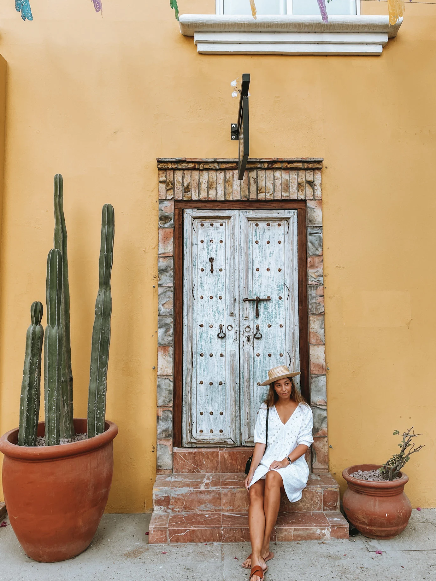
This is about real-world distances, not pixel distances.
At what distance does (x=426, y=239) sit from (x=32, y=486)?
364 centimetres

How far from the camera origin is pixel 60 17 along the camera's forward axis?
401 cm

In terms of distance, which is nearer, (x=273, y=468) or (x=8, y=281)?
(x=273, y=468)

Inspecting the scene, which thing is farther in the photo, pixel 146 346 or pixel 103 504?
pixel 146 346

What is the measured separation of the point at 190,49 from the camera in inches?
159

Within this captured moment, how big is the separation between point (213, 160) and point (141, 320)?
59.5 inches

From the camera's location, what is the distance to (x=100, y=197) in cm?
391

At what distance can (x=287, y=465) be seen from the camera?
3.29 metres

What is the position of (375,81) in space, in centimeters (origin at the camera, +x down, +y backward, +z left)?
(-188, -404, -142)

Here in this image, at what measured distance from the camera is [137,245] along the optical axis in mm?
3898

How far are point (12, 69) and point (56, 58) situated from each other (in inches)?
15.9

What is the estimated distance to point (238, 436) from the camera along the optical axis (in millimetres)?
3872

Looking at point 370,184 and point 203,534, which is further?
point 370,184

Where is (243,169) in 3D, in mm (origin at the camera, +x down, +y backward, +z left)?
(-944, -3502, -198)

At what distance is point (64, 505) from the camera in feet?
9.74

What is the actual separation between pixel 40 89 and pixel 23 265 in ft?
5.21

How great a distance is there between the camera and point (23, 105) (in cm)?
397

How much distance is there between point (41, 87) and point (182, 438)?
10.9 ft

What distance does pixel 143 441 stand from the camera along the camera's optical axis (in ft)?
12.5

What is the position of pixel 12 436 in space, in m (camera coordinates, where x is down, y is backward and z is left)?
(1.05, -3.28, 1.48)

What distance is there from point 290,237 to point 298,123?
102cm
